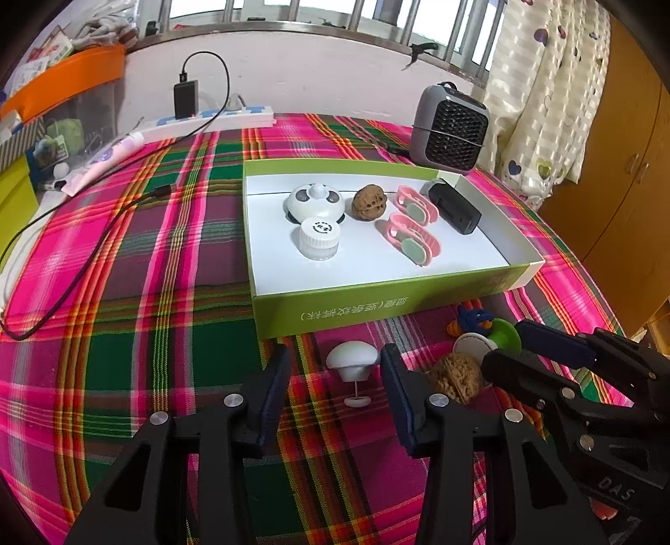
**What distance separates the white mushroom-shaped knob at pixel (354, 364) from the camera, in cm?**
Around 11.1 centimeters.

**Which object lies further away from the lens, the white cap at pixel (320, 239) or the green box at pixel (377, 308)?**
The white cap, I'd say.

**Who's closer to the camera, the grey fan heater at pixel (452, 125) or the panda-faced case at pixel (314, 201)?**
The panda-faced case.

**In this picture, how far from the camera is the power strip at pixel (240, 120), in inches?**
The camera is 13.1 inches from the power strip at pixel (240, 120).

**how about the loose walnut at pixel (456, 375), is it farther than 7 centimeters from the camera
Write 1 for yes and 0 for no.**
1

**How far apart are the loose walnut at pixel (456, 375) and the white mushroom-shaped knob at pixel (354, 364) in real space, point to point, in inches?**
Approximately 2.0 inches.

